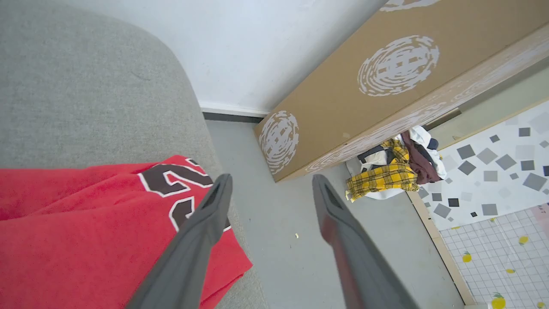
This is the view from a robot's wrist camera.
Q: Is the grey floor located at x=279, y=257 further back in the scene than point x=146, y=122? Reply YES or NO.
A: YES
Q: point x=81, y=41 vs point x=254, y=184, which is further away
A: Point x=254, y=184
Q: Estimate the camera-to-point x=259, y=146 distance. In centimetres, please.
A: 83.5 centimetres
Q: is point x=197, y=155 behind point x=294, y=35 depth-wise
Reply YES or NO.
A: NO
